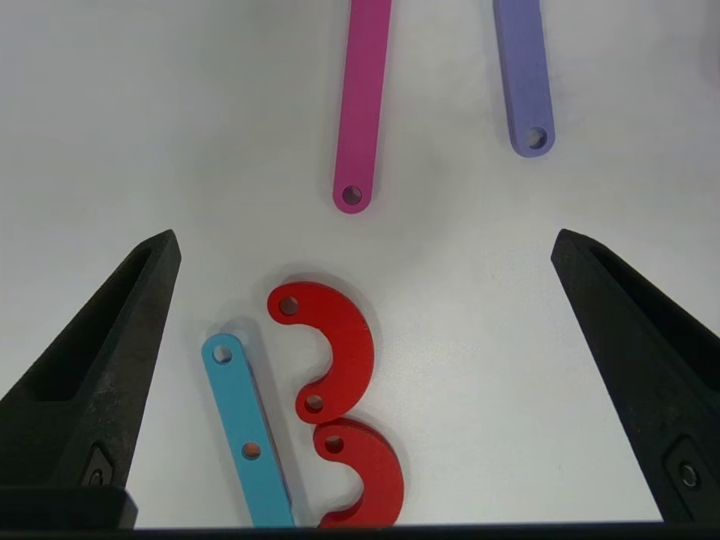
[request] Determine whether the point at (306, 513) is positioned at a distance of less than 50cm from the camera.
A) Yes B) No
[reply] A)
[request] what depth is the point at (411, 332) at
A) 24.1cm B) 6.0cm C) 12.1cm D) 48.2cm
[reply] A)
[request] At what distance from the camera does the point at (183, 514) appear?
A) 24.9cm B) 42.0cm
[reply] A)
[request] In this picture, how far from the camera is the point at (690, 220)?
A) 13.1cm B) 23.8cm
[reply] B)
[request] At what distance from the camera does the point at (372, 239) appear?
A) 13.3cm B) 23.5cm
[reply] B)
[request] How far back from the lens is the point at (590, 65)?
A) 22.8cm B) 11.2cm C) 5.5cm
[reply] A)
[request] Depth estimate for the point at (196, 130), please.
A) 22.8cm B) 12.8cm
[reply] A)
